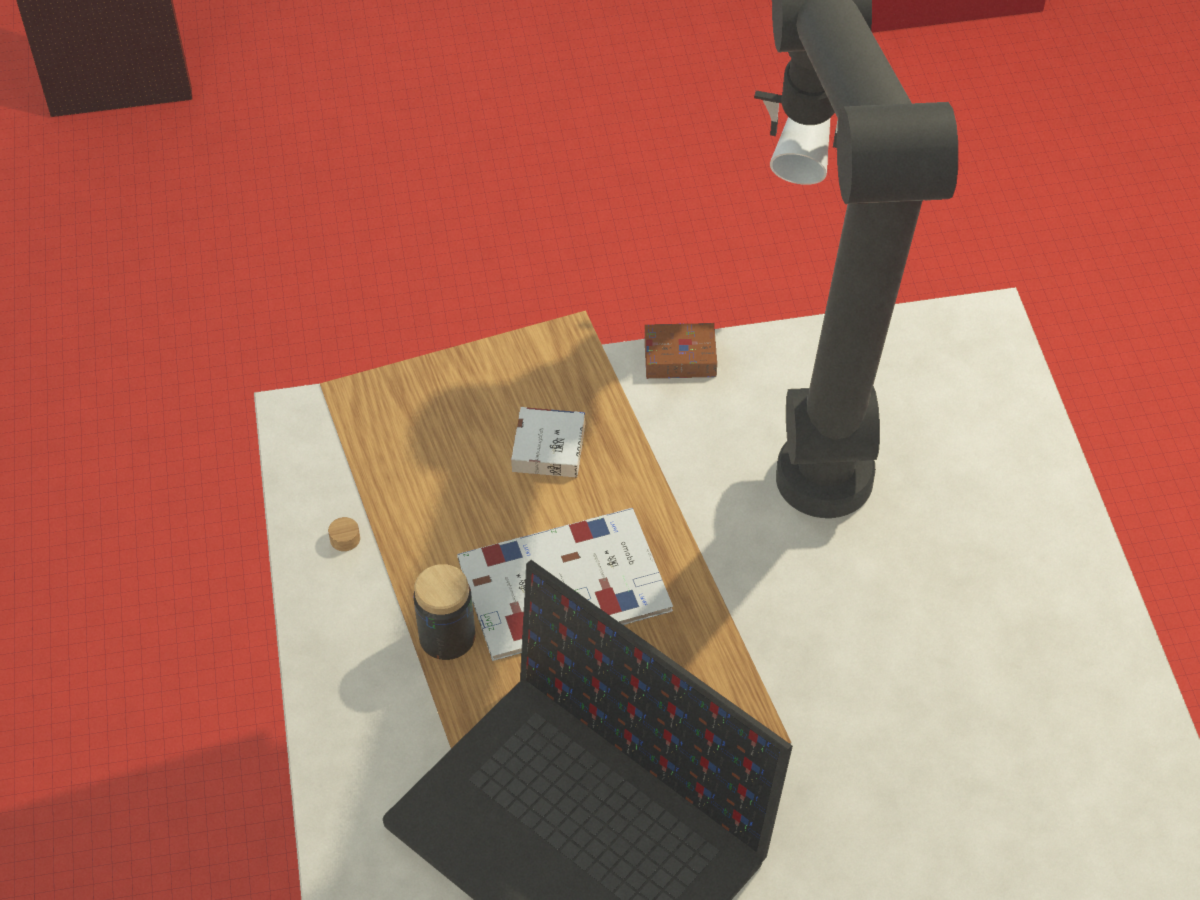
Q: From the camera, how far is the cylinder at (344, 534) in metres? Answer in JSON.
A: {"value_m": 2.42}
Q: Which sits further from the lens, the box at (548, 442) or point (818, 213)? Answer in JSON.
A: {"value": "point (818, 213)"}
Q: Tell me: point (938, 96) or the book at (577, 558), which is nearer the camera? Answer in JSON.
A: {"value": "book at (577, 558)"}
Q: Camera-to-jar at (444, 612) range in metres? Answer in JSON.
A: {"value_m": 2.25}
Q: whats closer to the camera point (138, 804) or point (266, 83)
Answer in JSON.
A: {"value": "point (138, 804)"}
